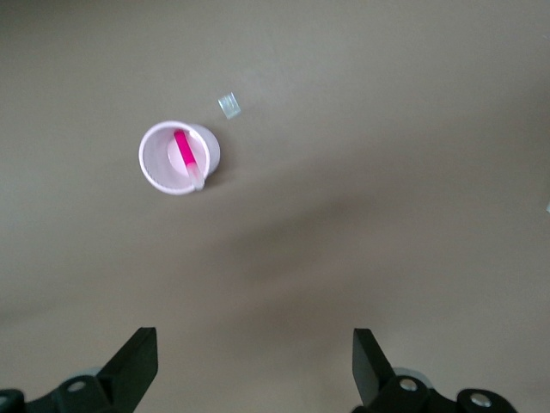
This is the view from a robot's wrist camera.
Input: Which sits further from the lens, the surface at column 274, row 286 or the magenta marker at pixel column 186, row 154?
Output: Between the magenta marker at pixel column 186, row 154 and the surface at column 274, row 286, the one lying at greater depth is the surface at column 274, row 286.
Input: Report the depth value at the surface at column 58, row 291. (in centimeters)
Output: The range from the camera to the surface at column 58, row 291 is 56.7 cm.
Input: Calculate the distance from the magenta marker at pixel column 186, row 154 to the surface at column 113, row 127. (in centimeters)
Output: The estimated distance from the surface at column 113, row 127 to the magenta marker at pixel column 186, row 154 is 14.8 cm.
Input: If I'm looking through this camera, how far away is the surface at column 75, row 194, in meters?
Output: From the viewpoint of this photo, the surface at column 75, row 194 is 0.520 m away.
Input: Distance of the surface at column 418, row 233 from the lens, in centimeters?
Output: The distance from the camera to the surface at column 418, row 233 is 53.9 cm.
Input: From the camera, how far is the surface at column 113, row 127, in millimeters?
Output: The camera is separated from the surface at column 113, row 127 by 492 mm.
